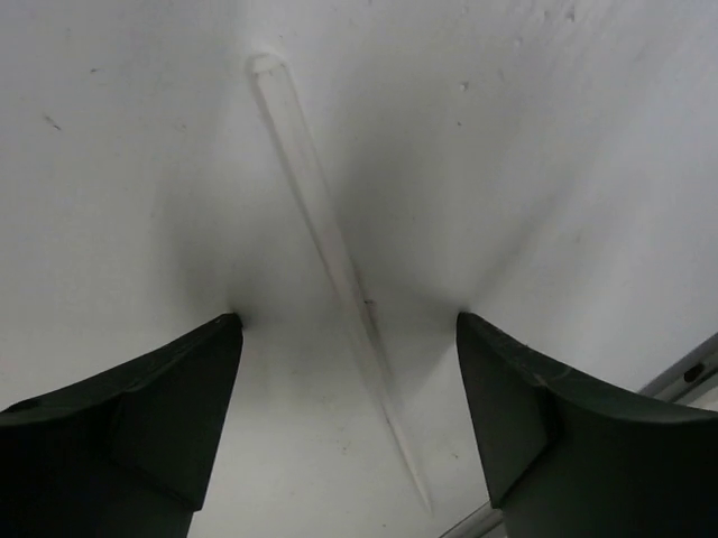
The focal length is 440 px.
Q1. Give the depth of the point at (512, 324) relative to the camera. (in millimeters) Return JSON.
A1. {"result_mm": 147}

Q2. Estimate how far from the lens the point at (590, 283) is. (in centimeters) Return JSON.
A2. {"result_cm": 13.5}

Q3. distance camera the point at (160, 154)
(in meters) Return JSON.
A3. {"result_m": 0.112}

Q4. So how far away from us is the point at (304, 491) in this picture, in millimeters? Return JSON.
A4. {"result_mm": 221}

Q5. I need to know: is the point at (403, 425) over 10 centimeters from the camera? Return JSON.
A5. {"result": true}

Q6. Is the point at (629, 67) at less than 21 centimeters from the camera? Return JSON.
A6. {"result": true}

